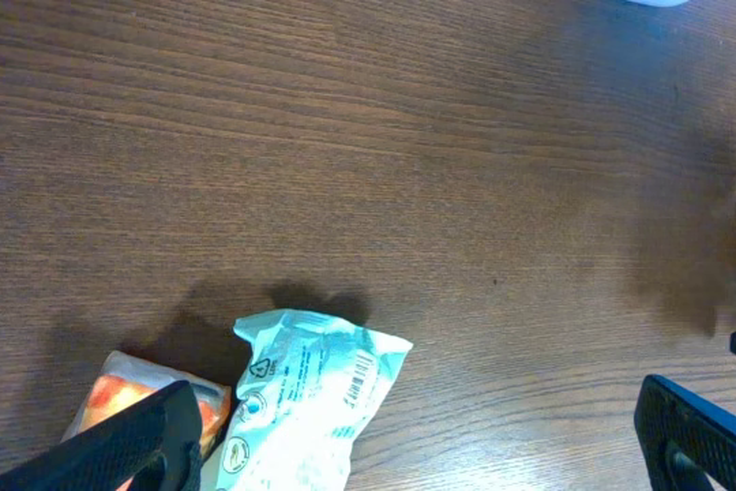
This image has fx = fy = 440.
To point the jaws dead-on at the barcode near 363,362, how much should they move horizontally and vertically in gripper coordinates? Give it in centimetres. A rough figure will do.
Shift 3 centimetres left and 6 centimetres down.
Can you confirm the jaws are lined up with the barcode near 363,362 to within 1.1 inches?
no
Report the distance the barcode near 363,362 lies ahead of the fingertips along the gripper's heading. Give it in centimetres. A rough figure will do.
I'd say 8 centimetres.
